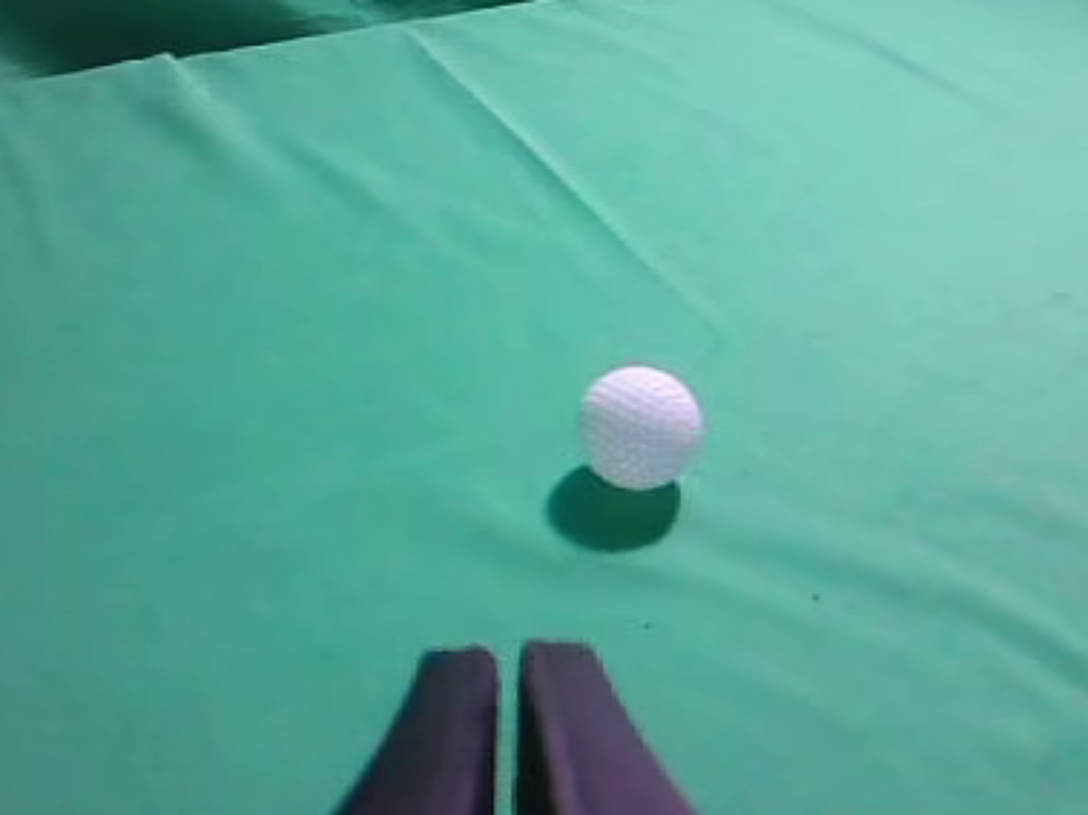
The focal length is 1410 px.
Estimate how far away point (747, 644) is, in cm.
41.6
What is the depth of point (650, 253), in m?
0.599
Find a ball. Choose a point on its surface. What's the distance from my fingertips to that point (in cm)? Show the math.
Where the fingertips would meet: at (515, 752), depth ≈ 12.0 cm
Ball: at (644, 423), depth ≈ 44.6 cm
Ahead = object depth − fingertip depth = 44.6 − 12.0 = 32.6 cm
Right of the fingertips ≈ 4.7 cm
Down from the fingertips ≈ -1.8 cm
Total distance = √(ahead² + right² + down²) = √(32.6² + 4.7² + (-1.8)²) = 33.0 cm
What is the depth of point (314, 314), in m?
0.557
